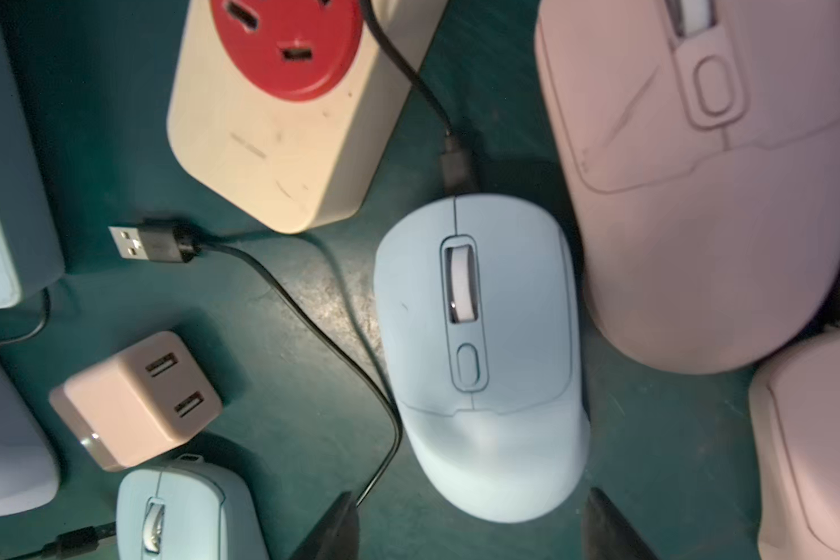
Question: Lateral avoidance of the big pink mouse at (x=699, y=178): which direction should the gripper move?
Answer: left

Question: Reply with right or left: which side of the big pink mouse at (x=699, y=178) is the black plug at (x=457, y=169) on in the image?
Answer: left

